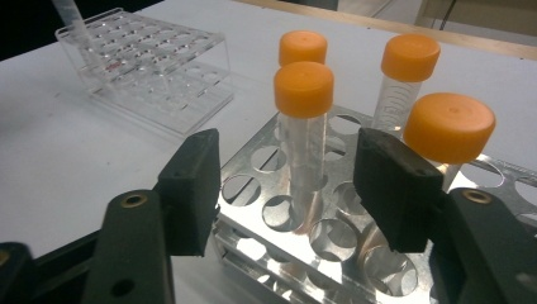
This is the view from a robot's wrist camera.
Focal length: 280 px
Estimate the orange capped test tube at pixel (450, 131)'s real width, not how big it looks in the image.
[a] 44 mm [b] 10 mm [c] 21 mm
[c] 21 mm
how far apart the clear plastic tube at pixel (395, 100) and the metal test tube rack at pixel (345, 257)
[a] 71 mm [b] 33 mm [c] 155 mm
[a] 71 mm
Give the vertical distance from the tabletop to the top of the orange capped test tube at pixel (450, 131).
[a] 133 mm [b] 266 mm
[a] 133 mm
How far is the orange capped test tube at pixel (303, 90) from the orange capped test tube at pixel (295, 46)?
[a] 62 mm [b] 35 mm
[b] 35 mm
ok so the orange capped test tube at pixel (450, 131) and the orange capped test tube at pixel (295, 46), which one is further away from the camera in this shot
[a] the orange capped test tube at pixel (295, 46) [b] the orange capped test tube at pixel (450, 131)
[a] the orange capped test tube at pixel (295, 46)
